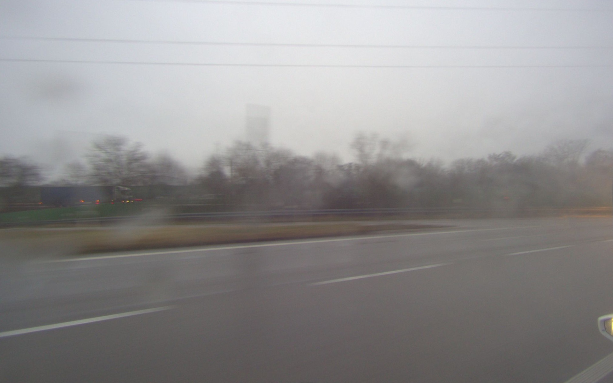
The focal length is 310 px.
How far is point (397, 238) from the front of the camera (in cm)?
1015

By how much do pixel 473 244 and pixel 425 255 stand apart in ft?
8.92

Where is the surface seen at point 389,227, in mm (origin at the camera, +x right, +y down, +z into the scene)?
(3270, 1298, 12796)

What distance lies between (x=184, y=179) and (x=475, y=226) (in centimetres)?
2730

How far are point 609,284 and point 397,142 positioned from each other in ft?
112

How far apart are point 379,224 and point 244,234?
19.7ft

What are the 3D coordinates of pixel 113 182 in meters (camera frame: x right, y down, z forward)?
(-20.94, -1.17, 33.71)

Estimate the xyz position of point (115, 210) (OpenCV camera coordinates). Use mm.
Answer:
(-16780, 1363, 27213)

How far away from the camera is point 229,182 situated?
26.2 m

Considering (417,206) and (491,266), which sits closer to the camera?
(491,266)

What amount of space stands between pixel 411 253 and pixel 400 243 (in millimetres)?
1658

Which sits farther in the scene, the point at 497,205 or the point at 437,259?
the point at 497,205

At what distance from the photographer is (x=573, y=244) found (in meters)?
9.67

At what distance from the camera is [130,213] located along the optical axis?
86.7 feet

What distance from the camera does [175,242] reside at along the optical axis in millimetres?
8751

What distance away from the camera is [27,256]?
23.1 ft

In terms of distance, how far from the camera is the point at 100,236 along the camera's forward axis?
934cm

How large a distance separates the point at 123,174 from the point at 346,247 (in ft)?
98.0

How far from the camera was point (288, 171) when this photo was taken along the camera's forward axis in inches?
1057

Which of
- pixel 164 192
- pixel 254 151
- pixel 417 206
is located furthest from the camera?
pixel 164 192

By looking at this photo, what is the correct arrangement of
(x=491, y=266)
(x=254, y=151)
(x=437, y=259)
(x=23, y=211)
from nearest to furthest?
(x=491, y=266)
(x=437, y=259)
(x=254, y=151)
(x=23, y=211)

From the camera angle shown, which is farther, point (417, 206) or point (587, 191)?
point (587, 191)

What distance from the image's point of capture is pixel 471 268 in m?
6.46
